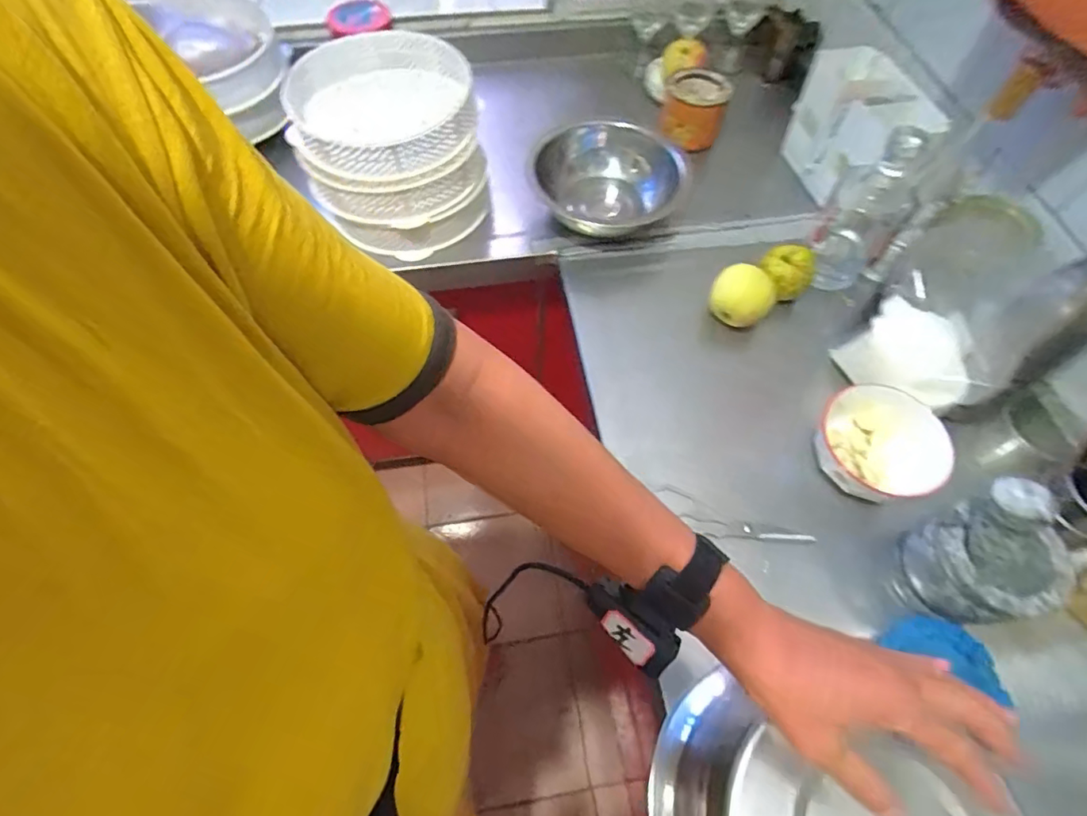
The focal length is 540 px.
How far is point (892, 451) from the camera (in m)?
0.534
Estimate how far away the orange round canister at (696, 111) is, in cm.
81.8
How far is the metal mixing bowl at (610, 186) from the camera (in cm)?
75.6
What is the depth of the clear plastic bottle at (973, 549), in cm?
47.0
